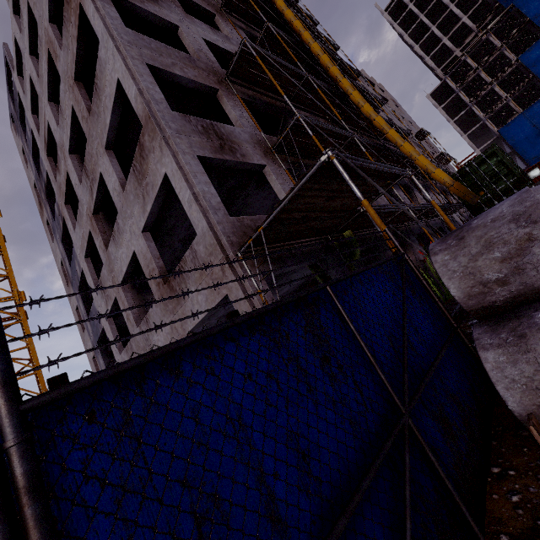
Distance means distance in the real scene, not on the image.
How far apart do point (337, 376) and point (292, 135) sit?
9.89 m

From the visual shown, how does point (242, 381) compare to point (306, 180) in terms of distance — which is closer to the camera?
point (242, 381)

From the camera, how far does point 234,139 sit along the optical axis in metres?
9.38

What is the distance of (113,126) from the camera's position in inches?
392

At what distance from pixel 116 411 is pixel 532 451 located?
10.8 feet

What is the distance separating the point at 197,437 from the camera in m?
1.21

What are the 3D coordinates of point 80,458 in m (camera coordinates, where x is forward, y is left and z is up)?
(0.97, 0.68, -0.68)

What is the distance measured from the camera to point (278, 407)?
4.97 ft

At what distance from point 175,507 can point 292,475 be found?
0.58 meters

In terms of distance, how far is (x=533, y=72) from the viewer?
45531mm

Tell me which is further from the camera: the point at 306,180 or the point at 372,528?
the point at 306,180

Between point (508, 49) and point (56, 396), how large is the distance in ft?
242

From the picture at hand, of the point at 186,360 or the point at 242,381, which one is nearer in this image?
the point at 186,360

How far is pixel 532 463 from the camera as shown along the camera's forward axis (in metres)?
2.23

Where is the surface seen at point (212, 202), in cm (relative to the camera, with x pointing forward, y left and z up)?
(705, 151, 177)

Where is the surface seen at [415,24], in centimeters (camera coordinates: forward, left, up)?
(6016, -3243, 5480)

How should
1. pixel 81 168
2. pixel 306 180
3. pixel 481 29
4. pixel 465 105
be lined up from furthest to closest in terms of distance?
1. pixel 465 105
2. pixel 481 29
3. pixel 81 168
4. pixel 306 180

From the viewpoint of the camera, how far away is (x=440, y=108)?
185 ft

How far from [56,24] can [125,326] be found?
54.8ft

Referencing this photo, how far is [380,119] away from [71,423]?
16036 millimetres

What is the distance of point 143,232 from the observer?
9656 millimetres

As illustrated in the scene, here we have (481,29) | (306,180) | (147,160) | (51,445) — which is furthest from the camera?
(481,29)

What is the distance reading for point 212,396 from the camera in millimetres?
1340
